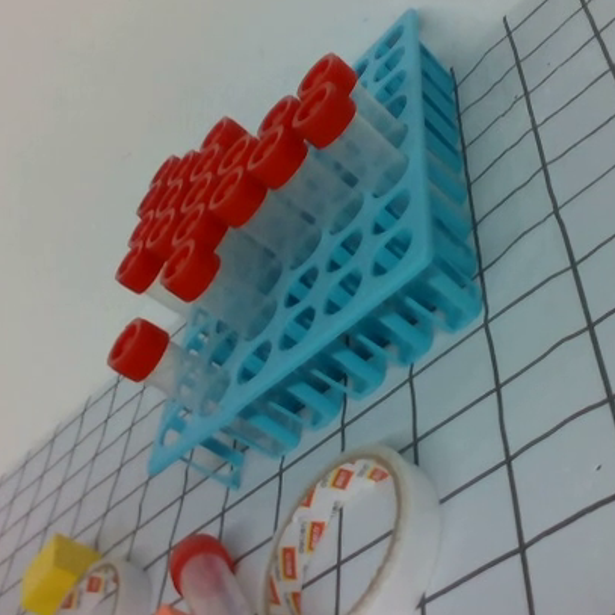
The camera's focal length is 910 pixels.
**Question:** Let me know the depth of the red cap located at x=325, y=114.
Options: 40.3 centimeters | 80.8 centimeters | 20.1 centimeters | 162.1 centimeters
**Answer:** 40.3 centimeters

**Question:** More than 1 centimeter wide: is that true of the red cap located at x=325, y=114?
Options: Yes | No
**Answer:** Yes

